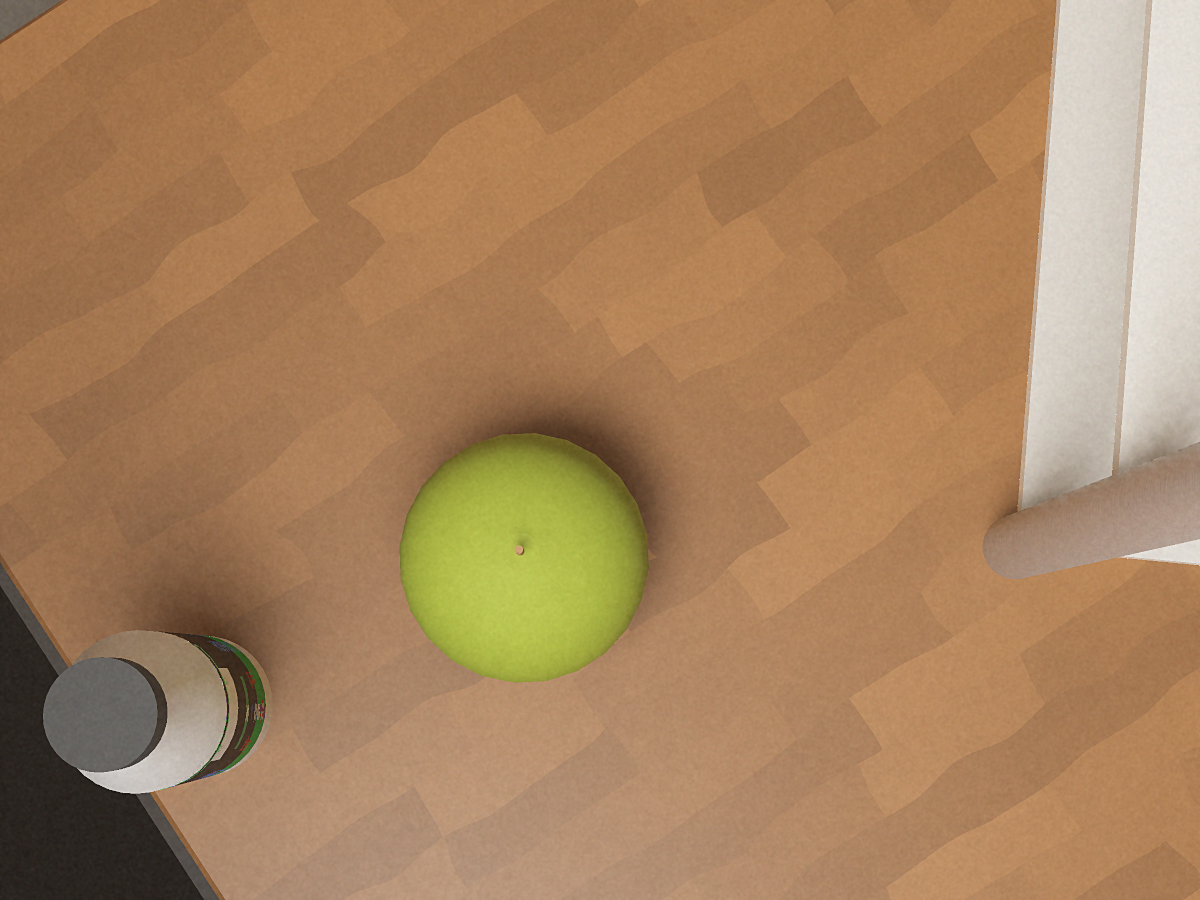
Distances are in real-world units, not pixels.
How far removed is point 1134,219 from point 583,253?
204mm

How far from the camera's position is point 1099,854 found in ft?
2.271

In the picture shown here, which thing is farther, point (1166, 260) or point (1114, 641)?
point (1114, 641)

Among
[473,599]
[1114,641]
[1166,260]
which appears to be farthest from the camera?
[1114,641]

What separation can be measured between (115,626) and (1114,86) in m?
0.378

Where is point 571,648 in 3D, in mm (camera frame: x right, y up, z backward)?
(-9, -60, -642)

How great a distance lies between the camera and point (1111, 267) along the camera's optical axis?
70.5cm

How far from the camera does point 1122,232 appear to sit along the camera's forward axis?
27.80 inches

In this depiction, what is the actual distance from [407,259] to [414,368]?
37 millimetres

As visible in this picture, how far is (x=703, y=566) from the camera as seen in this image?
70.2 cm

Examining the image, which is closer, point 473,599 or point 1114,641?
point 473,599

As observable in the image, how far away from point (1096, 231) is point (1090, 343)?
38mm

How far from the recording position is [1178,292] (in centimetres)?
57.1

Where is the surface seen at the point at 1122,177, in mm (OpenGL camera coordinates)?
(174, 91, -708)

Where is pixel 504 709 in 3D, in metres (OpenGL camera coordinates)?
(-0.031, -0.085, -0.697)

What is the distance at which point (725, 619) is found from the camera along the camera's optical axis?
700 mm

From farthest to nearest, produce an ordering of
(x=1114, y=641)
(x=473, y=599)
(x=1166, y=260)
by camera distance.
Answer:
(x=1114, y=641)
(x=473, y=599)
(x=1166, y=260)

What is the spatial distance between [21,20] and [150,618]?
2.730ft

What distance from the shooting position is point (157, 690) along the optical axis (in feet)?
1.843

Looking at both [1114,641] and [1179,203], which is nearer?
[1179,203]

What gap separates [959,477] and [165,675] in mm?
274

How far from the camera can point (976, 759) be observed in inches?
27.38

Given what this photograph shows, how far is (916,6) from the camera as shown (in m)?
0.722
